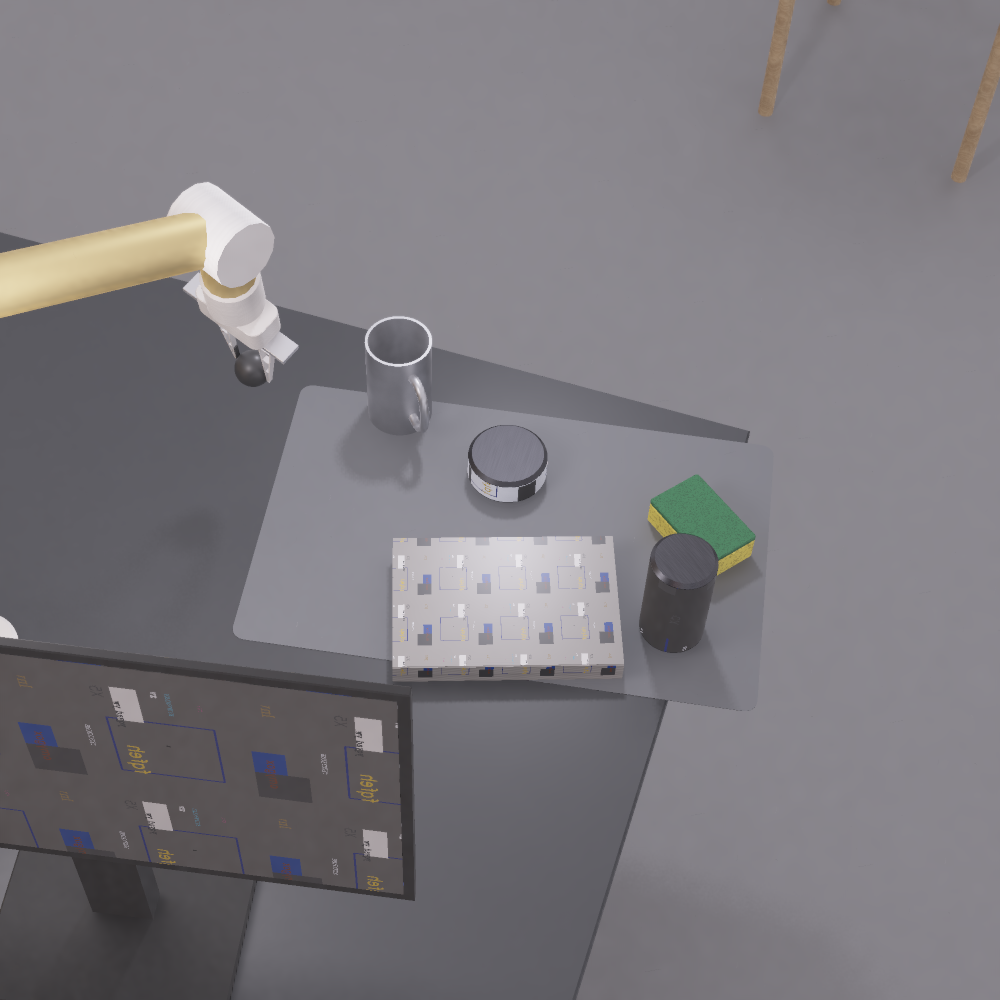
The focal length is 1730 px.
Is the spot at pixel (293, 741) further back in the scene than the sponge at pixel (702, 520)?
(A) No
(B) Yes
A

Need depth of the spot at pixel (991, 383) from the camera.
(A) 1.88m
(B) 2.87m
B

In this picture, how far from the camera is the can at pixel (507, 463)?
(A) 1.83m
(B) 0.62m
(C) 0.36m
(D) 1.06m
A

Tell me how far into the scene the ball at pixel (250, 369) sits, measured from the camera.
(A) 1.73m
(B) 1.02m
A

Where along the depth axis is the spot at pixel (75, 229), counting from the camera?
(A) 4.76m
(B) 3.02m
B

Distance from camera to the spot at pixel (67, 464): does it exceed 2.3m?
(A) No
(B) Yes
A

